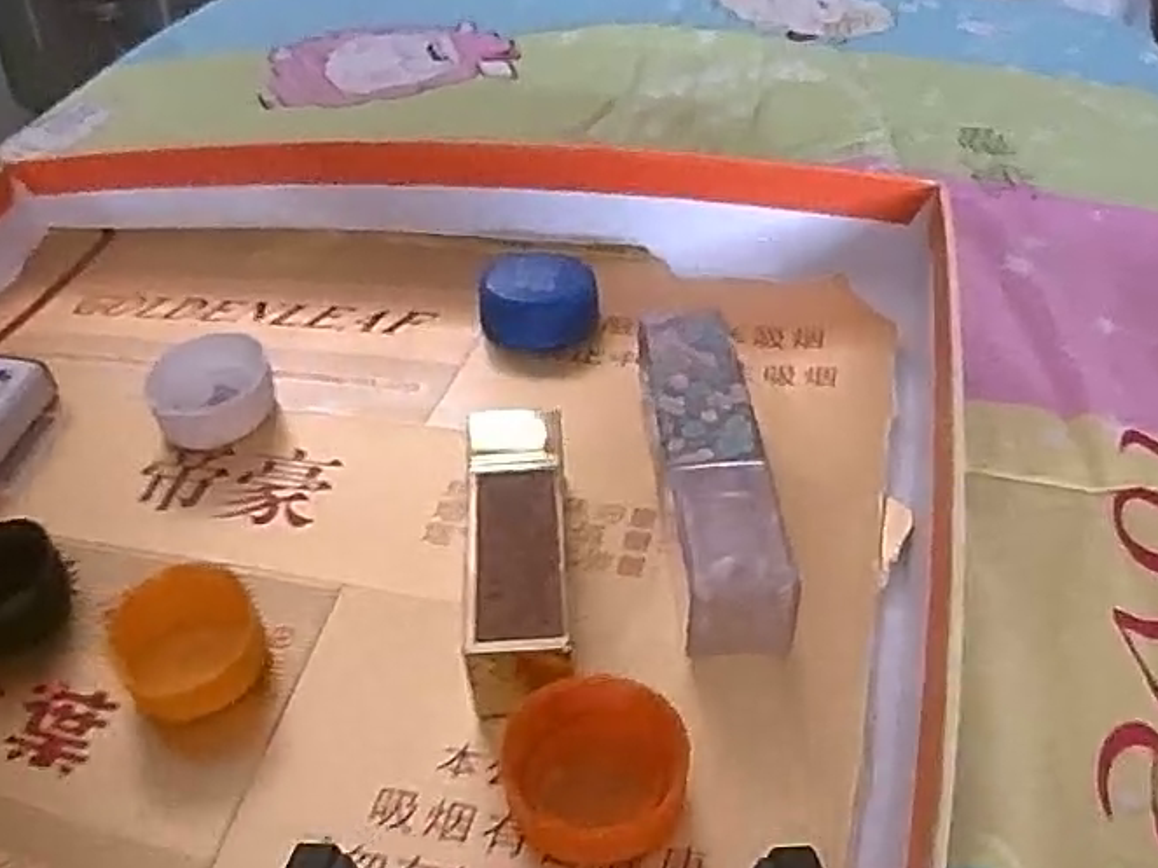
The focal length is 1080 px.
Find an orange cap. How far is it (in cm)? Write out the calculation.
Location: (598, 750)
Opposite edges: (502, 771), (687, 771)
Span in the image = 687 - 502 = 185 px
Actual span ≈ 2.9 cm
Depth = focal length · actual span / span in the image = 1080 · 2.9 / 185 = 16.9 cm
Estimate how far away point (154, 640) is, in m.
0.193
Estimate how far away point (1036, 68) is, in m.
0.399
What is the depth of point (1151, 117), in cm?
36.8
